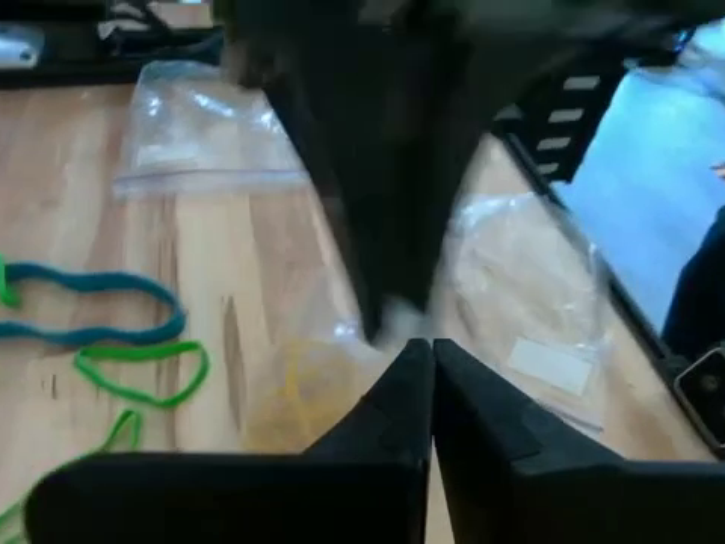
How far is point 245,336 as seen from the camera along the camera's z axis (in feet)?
0.981

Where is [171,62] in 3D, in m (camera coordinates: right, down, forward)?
(-0.178, -0.196, 0.465)

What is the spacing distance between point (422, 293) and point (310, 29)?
0.072 metres

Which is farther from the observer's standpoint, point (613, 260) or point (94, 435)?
point (613, 260)

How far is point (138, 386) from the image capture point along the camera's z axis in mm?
274

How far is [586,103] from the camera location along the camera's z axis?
0.584m

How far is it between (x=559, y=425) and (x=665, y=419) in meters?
0.265

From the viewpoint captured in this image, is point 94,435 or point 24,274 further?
point 24,274

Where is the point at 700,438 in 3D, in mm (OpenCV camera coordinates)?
(193, 95, 266)

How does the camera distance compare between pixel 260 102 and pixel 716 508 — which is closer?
pixel 716 508

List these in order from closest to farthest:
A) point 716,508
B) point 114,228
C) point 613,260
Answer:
point 716,508 → point 114,228 → point 613,260

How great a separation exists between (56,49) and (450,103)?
1.597 ft

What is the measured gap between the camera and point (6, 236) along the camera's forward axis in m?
0.342

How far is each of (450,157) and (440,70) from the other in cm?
2.0

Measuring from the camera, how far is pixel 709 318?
1.793 ft

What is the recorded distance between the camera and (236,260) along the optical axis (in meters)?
0.338

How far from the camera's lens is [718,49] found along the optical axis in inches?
76.43

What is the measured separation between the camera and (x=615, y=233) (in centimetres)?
124.1

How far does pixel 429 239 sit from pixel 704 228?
1.458 m

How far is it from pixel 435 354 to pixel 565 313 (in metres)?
0.256

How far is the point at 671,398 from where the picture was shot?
0.282m

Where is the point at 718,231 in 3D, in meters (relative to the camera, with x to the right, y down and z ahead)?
(0.411, -0.046, 0.540)

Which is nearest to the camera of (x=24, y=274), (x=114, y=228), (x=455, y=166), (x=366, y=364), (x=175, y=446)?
(x=455, y=166)
